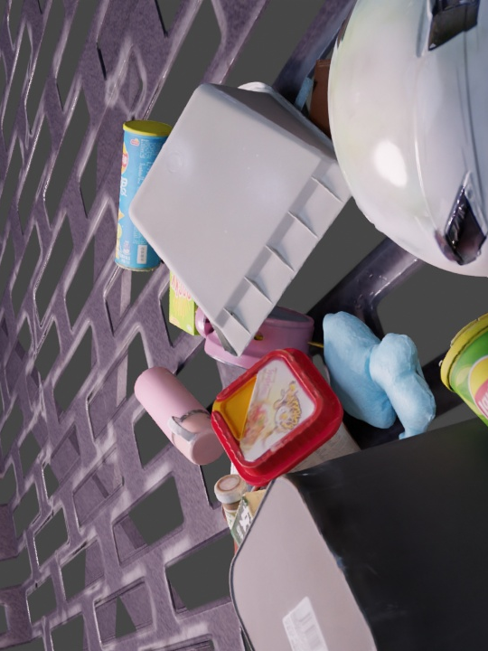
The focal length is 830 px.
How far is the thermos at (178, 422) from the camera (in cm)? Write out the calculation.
Edge pixels: (143, 371), (215, 461)
Real size parallel to the image plane ≈ 16.2 cm
Size in the image = √((215 - 143)² + (461 - 371)²) = 115 px
Depth = focal length · real size / size in the image = 830 · 16.2 / 115 = 116.9 cm
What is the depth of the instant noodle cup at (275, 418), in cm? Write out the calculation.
Edge pixels: (218, 442), (337, 397)
Real size parallel to the image plane ≈ 12.5 cm
Size in the image = √((337 - 218)² + (442 - 397)²) = 127 px
Depth = focal length · real size / size in the image = 830 · 12.5 / 127 = 81.7 cm
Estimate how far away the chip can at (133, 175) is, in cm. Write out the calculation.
Edge pixels: (147, 120), (138, 271)
Real size parallel to the image plane ≈ 22.2 cm
Size in the image = √((147 - 138)² + (271 - 120)²) = 151 px
Depth = focal length · real size / size in the image = 830 · 22.2 / 151 = 122.0 cm
